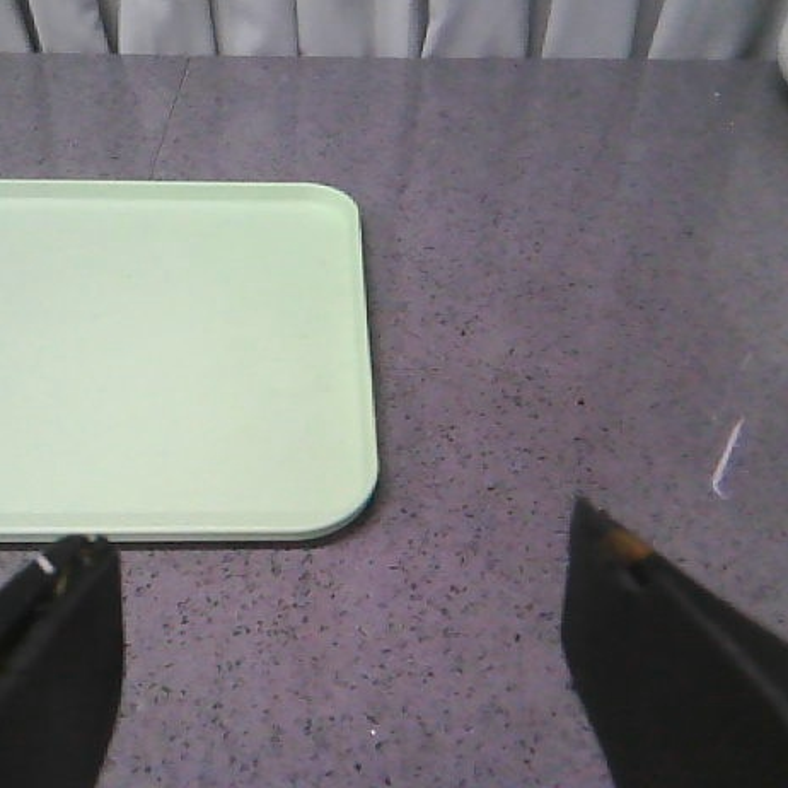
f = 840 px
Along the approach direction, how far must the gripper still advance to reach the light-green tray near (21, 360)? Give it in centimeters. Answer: 28.1 cm
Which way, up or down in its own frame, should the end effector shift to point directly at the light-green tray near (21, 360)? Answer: down
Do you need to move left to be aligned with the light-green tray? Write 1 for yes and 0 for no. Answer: 1
